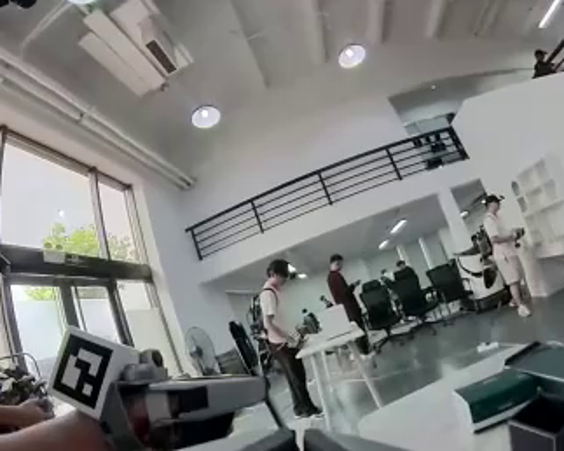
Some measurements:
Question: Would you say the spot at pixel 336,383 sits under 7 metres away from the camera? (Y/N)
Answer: Y

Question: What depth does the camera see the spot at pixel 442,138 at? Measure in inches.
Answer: approximately 203.6 inches

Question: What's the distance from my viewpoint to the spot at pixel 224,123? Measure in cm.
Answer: approximately 620.8 centimetres

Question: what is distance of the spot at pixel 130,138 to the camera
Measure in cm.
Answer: approximately 438.2 centimetres

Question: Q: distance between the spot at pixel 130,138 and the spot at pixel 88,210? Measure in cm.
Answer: approximately 140.4 centimetres

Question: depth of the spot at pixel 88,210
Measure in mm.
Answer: approximately 3900 millimetres

